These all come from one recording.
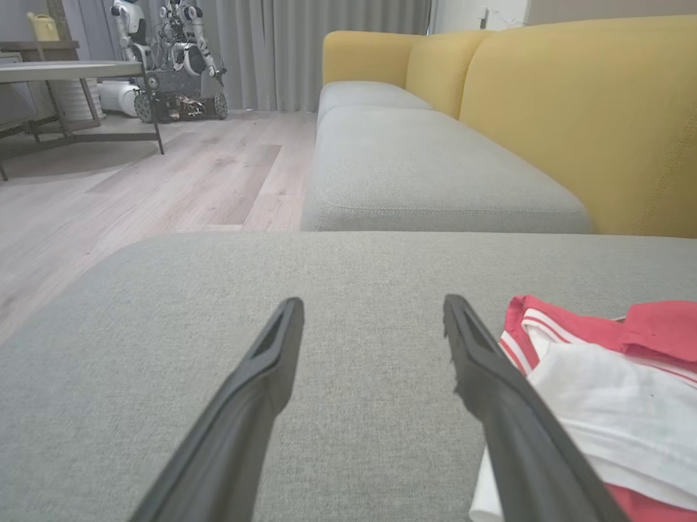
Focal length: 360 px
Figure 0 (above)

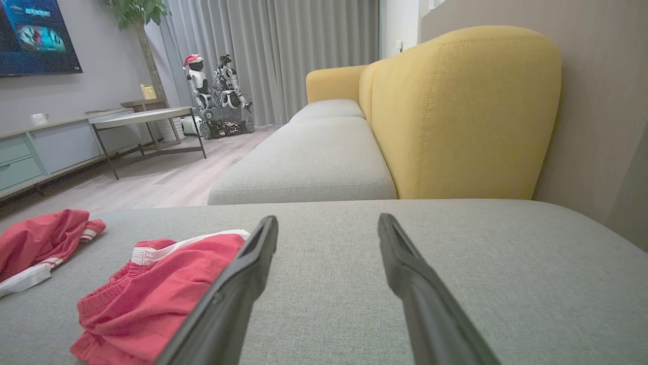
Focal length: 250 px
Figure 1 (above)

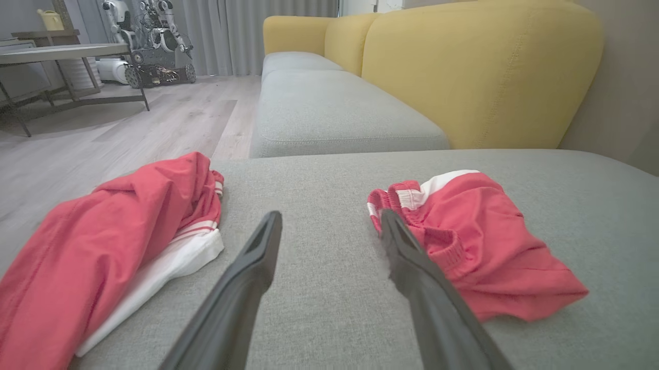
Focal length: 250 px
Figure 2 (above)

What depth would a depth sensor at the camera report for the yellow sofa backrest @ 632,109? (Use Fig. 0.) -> About 24.5 in.
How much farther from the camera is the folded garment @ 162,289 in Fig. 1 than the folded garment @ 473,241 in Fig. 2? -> 1.4 in.
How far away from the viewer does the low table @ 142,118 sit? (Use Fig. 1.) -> About 74.5 in.
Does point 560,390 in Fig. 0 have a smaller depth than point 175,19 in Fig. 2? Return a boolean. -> True
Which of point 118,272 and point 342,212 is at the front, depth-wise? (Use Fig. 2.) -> Point 118,272.
